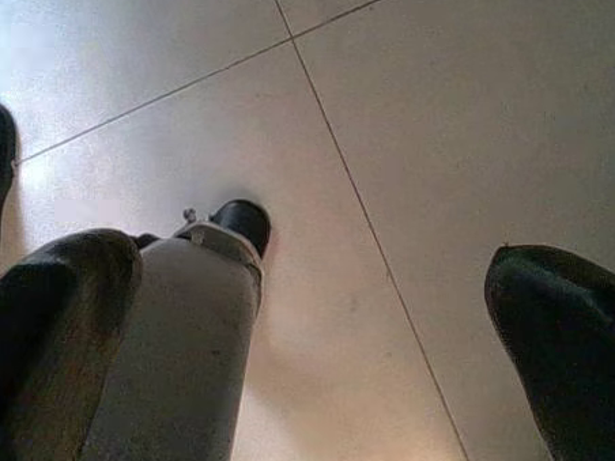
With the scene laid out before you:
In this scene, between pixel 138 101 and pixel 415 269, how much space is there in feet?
1.178

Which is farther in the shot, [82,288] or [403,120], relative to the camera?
[403,120]

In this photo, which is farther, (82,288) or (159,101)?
(159,101)

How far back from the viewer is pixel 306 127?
598 millimetres

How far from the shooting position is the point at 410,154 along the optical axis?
605 mm

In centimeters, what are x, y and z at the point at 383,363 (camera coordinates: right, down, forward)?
(8.5, 15.2, 63.9)

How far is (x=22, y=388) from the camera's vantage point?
5.9 cm

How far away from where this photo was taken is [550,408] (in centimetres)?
8.5

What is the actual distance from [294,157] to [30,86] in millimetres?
303

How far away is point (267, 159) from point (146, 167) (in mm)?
135

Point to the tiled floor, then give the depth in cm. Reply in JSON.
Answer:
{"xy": [449, 101], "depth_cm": 59.7}

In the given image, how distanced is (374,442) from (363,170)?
0.317m

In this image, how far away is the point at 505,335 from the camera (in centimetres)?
9.7

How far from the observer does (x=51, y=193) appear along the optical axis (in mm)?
607

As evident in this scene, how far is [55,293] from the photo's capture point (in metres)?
0.070

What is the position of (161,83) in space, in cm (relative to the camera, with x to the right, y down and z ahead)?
(-16.0, -16.0, 58.9)

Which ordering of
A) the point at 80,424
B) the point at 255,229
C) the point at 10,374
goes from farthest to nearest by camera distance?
the point at 255,229
the point at 80,424
the point at 10,374

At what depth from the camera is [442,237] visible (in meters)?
0.619
